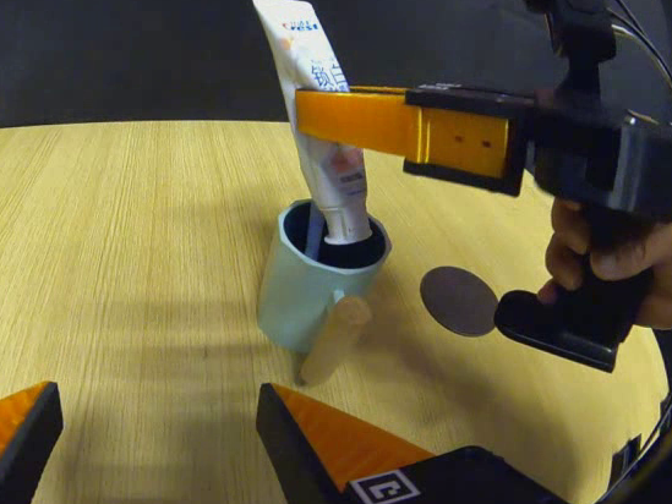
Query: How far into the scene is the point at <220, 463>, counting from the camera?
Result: 20.7 cm
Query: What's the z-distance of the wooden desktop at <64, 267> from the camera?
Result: 27.9 cm
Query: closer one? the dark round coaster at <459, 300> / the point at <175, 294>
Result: The point at <175, 294>
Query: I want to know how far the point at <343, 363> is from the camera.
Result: 29.5 cm
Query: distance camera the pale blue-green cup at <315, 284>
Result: 24.1 cm
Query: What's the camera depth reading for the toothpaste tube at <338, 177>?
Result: 21.4 cm
